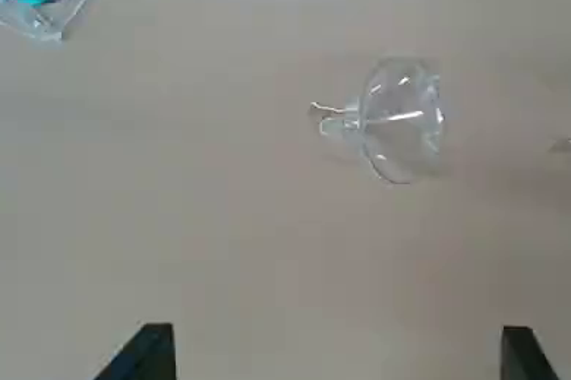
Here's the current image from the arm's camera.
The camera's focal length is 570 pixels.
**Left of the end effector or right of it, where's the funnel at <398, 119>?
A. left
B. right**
B

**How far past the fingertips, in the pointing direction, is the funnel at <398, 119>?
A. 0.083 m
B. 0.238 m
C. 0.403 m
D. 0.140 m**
C

